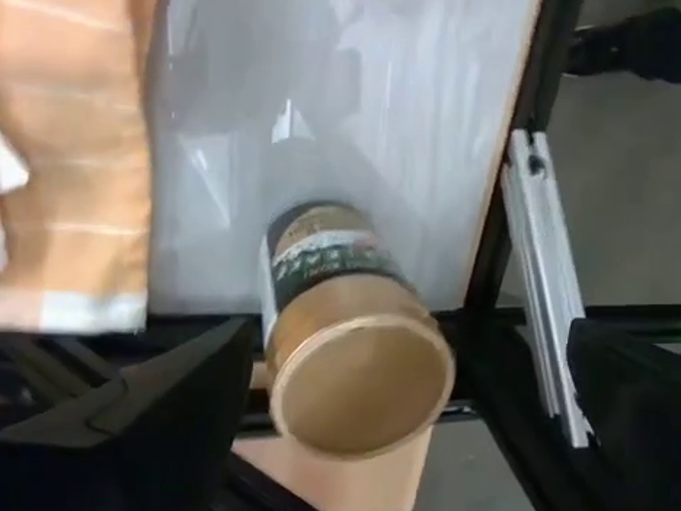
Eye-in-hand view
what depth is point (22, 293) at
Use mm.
217 mm
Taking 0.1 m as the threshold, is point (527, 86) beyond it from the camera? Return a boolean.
True
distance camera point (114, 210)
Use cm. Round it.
21 cm
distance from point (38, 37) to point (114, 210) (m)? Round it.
0.07 m
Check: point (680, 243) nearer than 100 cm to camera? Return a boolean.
False
